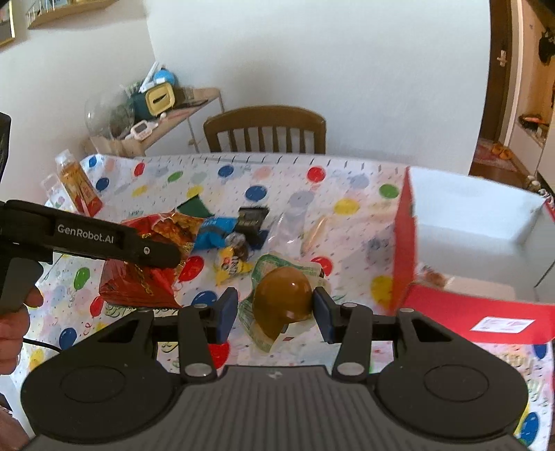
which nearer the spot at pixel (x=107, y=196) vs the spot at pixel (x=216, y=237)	the spot at pixel (x=216, y=237)
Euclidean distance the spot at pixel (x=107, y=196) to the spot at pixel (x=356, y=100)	1038 mm
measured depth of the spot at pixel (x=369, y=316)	83 mm
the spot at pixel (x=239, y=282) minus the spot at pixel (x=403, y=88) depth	-538 mm
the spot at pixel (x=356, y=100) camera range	1007 mm
